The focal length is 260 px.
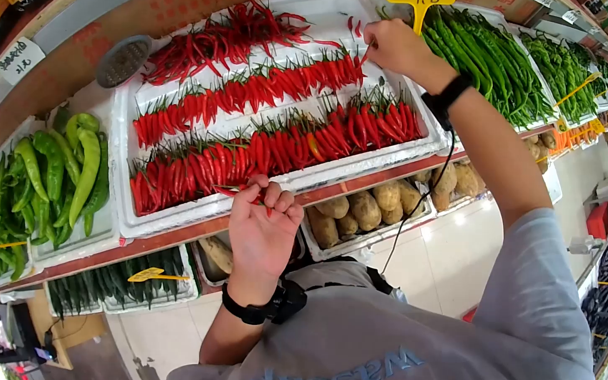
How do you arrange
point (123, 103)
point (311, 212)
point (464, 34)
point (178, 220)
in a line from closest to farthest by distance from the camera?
point (178, 220) → point (123, 103) → point (464, 34) → point (311, 212)

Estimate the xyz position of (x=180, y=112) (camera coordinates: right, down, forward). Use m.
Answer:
(-0.240, -0.149, 0.438)

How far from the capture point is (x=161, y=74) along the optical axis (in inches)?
17.89

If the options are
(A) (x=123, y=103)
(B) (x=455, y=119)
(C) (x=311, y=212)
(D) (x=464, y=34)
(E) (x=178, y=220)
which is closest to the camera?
(B) (x=455, y=119)

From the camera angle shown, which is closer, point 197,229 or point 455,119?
point 455,119

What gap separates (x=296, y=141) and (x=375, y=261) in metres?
0.92

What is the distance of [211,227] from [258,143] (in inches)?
6.77

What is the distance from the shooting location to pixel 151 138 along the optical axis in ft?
1.38

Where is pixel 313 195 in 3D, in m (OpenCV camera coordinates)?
(0.017, 0.009, 0.451)

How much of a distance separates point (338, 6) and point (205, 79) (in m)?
0.36

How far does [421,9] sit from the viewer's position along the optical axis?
0.28 meters

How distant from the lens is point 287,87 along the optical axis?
45.0 centimetres

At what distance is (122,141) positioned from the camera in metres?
0.38

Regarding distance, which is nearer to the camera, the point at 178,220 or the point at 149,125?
the point at 178,220

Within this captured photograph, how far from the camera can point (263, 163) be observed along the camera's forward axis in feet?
1.32

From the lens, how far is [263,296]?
0.30m

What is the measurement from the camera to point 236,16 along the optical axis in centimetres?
44.1

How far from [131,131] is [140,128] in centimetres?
2.3

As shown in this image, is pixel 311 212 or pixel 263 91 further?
pixel 311 212

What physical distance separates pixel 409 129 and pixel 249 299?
15.36 inches

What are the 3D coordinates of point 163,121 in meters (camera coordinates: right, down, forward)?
(-0.271, -0.132, 0.427)

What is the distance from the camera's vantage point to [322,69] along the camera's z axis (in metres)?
0.46

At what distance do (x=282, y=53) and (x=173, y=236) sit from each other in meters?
0.41
